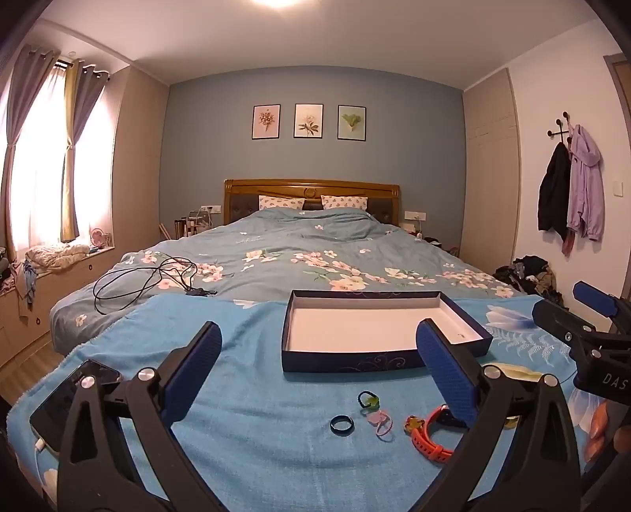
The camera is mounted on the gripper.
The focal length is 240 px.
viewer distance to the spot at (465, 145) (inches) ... 88
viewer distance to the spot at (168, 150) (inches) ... 90
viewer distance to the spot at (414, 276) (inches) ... 37
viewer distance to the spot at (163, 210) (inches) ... 97
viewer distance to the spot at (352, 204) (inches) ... 86
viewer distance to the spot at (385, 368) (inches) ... 10
